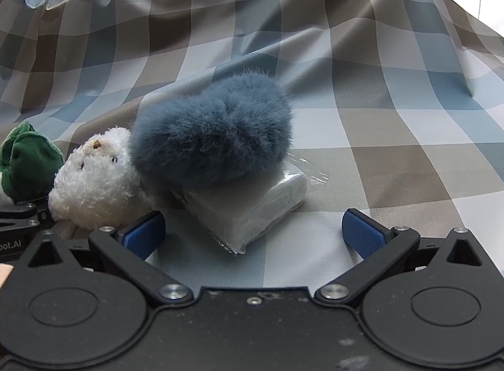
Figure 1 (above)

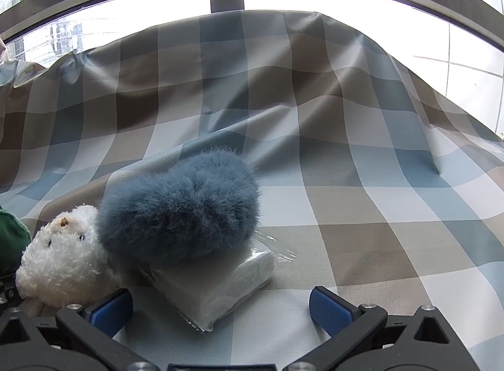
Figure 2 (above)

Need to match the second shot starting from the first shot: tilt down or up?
Up
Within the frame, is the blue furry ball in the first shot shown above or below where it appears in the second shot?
Above
